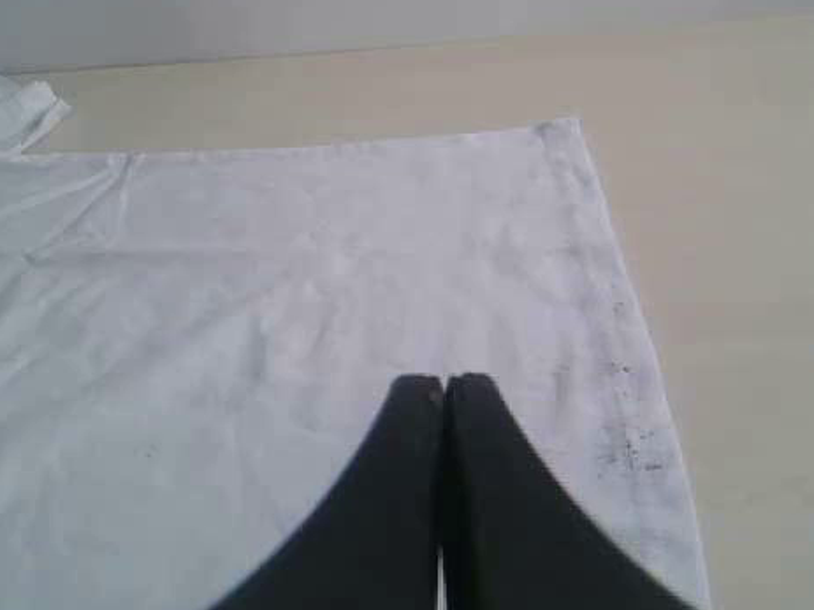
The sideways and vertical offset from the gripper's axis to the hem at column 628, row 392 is 81mm right and 130mm down.
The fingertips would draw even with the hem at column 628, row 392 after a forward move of 208mm.
